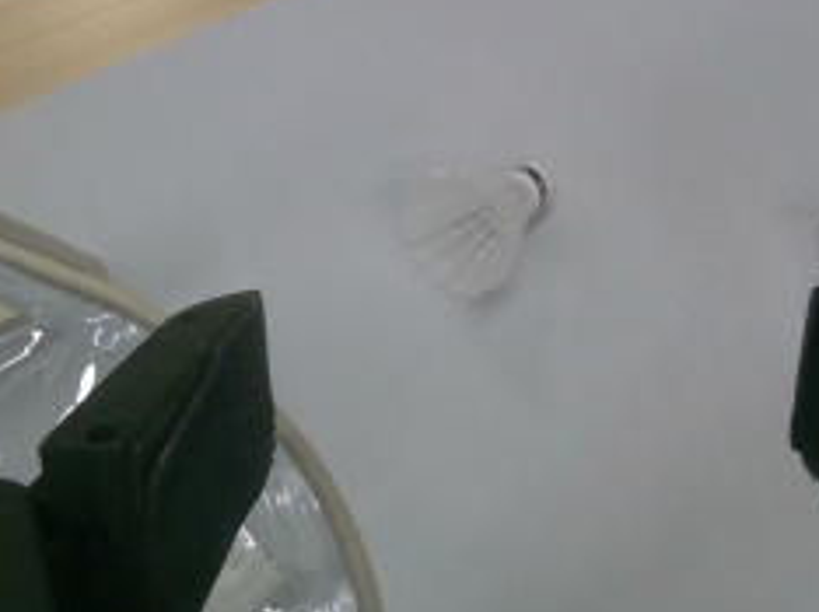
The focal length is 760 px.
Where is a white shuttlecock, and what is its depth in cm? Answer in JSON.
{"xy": [470, 215], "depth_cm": 39.0}
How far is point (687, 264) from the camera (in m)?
0.41
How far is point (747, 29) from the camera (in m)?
0.50
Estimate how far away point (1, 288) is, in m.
0.33
